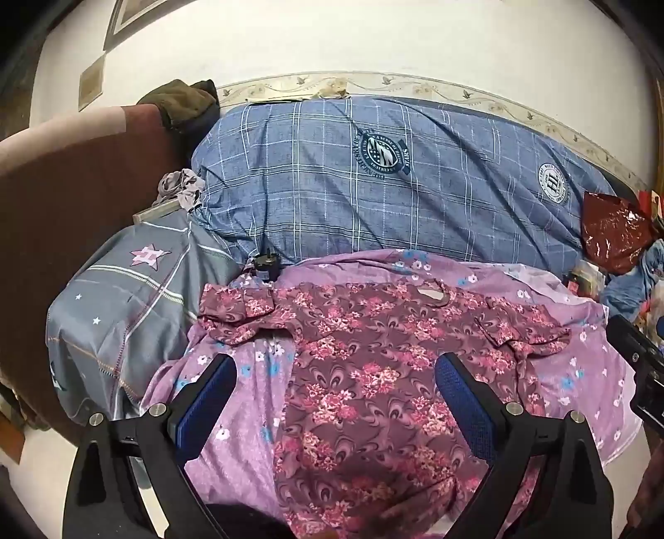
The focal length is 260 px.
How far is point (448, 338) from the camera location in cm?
39.0

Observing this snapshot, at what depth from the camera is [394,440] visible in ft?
0.845

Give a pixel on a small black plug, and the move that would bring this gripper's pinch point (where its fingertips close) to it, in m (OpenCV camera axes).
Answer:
(264, 265), offset (-0.165, -0.075, 0.445)

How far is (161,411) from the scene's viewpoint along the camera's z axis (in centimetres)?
6.3

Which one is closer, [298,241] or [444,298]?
[444,298]

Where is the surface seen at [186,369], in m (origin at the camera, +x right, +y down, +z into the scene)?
(-0.209, 0.122, 0.301)

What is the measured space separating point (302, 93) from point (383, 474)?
0.984 meters

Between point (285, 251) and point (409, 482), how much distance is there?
536 mm

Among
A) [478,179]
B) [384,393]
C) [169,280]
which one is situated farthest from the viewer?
[478,179]

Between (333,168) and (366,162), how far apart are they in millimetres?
81

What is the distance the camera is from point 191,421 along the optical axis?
0.066 m

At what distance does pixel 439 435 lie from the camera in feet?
0.833

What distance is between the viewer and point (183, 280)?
418 mm

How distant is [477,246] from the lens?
561 mm

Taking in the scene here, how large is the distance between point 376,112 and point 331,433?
0.671 metres

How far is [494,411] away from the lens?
65mm

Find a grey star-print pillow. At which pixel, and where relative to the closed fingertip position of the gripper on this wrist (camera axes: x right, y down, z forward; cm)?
(125, 315), offset (-32.3, 1.5, 16.2)

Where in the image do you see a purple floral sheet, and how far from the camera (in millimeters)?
(241,398), 297 millimeters

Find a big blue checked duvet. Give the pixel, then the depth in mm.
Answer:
(374,187), 569 mm

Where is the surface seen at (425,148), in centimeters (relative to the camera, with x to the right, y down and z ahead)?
(21.7, -32.6, 53.0)
